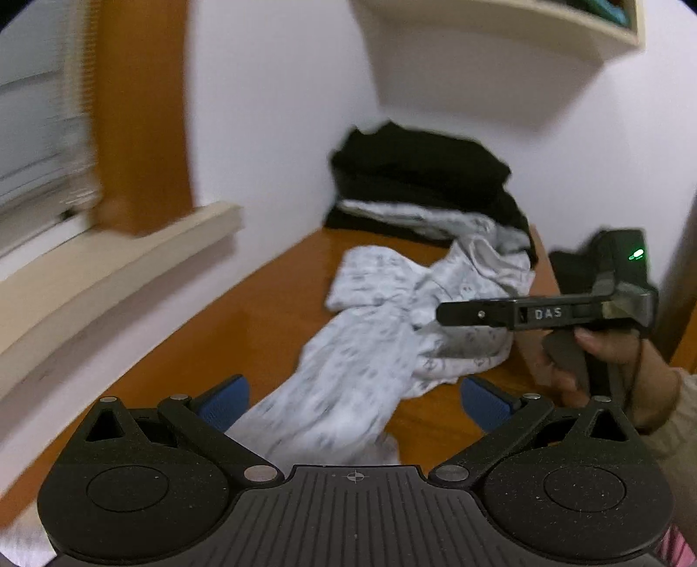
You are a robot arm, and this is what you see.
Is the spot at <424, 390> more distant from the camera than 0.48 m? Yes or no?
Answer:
no
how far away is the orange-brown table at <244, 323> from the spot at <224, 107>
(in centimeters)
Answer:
About 24.7 cm, straight-line.
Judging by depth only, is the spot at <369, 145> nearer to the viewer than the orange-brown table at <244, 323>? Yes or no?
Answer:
no
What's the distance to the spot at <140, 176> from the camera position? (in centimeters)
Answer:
Somewhere near 22.2 cm.
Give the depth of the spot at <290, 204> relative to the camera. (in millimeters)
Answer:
Around 488 mm.
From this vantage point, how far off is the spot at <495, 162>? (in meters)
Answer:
0.505 m or so.
